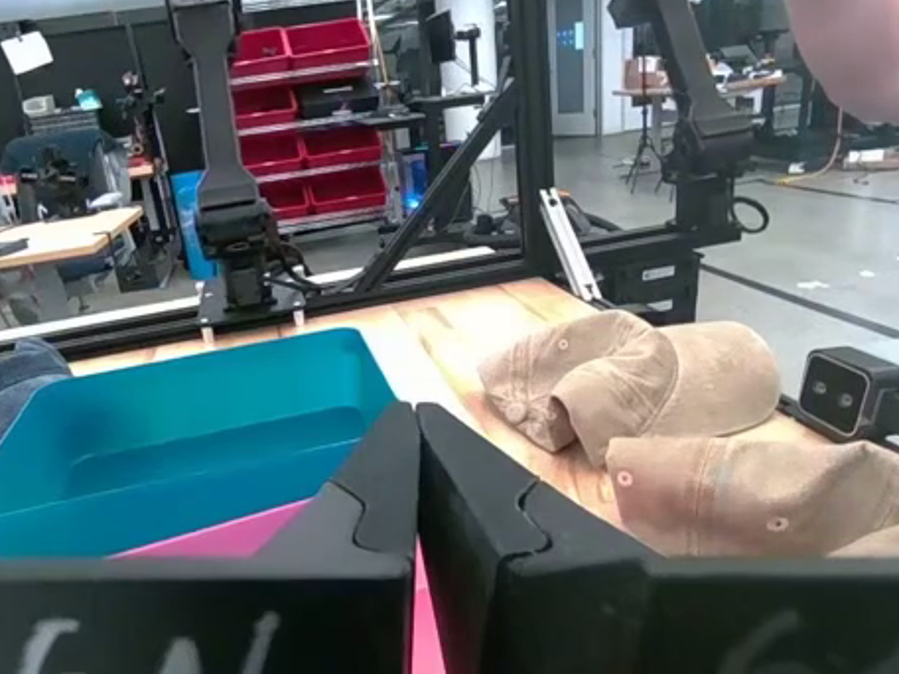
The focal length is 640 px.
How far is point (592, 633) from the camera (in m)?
0.04
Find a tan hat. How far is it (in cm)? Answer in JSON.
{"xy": [600, 379], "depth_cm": 40.1}
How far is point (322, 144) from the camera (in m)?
4.05
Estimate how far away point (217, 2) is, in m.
0.74
